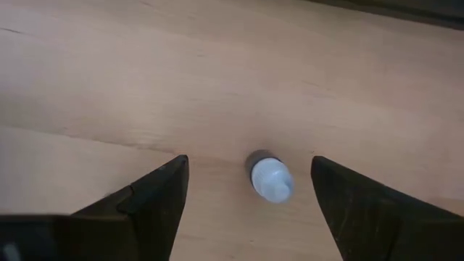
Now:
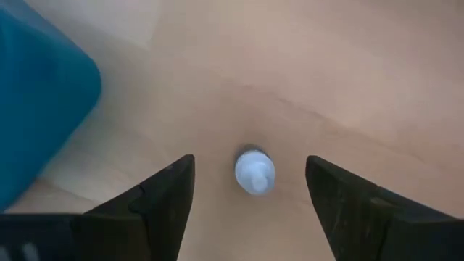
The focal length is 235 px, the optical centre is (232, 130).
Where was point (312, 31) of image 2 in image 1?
[146, 72]
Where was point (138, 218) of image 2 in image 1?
on the gripper
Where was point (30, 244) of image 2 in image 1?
on the gripper
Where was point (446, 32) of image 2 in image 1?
[276, 47]
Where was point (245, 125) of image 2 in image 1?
[103, 177]
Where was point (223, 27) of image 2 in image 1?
[59, 86]
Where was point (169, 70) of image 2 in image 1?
[15, 139]
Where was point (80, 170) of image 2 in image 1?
out of view
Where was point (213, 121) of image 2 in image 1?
[71, 179]
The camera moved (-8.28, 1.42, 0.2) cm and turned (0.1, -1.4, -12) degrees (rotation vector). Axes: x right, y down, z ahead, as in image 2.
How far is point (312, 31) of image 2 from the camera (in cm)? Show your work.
Match in image 1: (146, 72)
Lens distortion: small
Without the rotation = (146, 72) rotated by (-0.1, 1.4, 12) degrees = (166, 57)
Disparity in x = 166 - 312 = -146 px
Pixels from centre = 166 - 232 = -66 px
Depth = (focal length * move right - pixels from centre * move ahead) / disparity = (235 * (-8.28) - (-66) * 0.2) / (-146) = (-1945.8 - (-13.2)) / (-146) = -1932.6 / (-146) = 13.2 cm
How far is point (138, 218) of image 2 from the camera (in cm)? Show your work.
Match in image 1: it moves with the camera, so can't triangulate
Estimated depth ~ 5.3 cm
